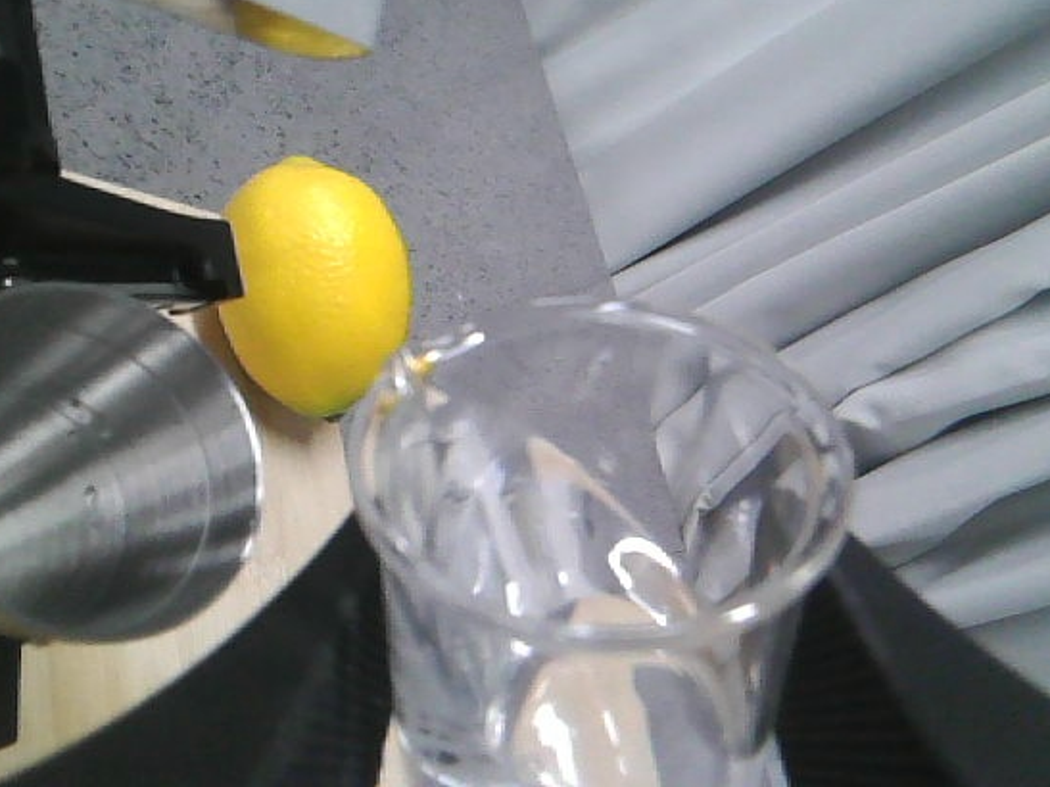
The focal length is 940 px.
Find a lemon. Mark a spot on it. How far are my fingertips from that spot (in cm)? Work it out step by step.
Where the fingertips would meet: pixel (601, 561), depth ≈ 11.7 cm
Lemon: pixel (313, 327), depth ≈ 29.6 cm
Forward = object depth - fingertip depth = 29.6 - 11.7 = 17.9 cm
Right of the fingertips ≈ -8.9 cm
Down from the fingertips ≈ -2.5 cm
Distance = √(forward² + right² + down²) = √(17.9² + (-8.9)² + (-2.5)²) = 20.1 cm
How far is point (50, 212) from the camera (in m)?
0.163
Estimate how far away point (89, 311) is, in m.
0.127
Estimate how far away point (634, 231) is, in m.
0.681
